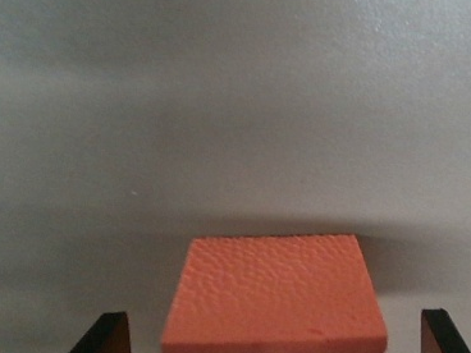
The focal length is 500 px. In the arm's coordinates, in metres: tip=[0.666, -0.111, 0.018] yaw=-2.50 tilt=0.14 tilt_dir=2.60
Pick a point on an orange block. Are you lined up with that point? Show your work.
Orange block: at (275, 324)
Spot straight below the gripper: (276, 319)
Gap right in the image ≈ 0.000 m
Gap up in the image ≈ 0.016 m
Image right, in the arm's axes = (cos(yaw), sin(yaw)) = (cos(-2.50), sin(-2.50)) = (-0.801, -0.598)
Image up, in the arm's axes = (-sin(yaw), cos(yaw)) = (0.598, -0.801)
Move = gap right × image right + gap up × image up = 0.000 × (-0.801, -0.598) + 0.016 × (0.598, -0.801) = (0.010, -0.013) m
New position = tip + move = (0.666, -0.111) + (0.010, -0.013) = (0.676, -0.124) m
Length of the move = √(0.010² + (-0.013)²) = 0.016 m
Lined up (within 0.02 m)? 0.016 < 0.02, so yes
